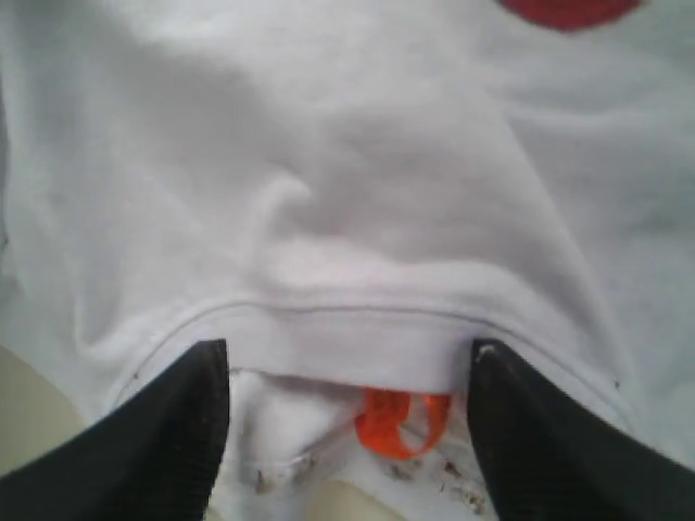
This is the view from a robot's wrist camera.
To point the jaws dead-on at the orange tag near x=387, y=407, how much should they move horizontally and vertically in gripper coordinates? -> 1.0 centimeters to the right / 2.1 centimeters down
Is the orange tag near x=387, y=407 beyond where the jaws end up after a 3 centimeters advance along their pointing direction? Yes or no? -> No
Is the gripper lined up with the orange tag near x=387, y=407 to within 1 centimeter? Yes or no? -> No
